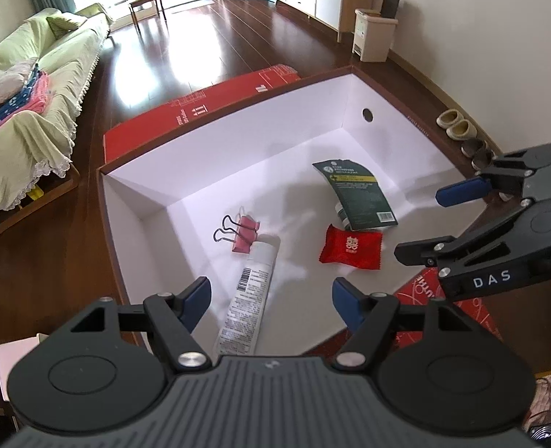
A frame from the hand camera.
Estimate how far from the lens the spot at pixel (332,94) is. Roughly is fine. 331 millimeters
If you measured from the camera, would the spot at pixel (83,155) or the spot at pixel (58,340) be closer? the spot at pixel (58,340)
Would you say the spot at pixel (458,297) or the spot at pixel (446,248) is farther from the camera? the spot at pixel (446,248)
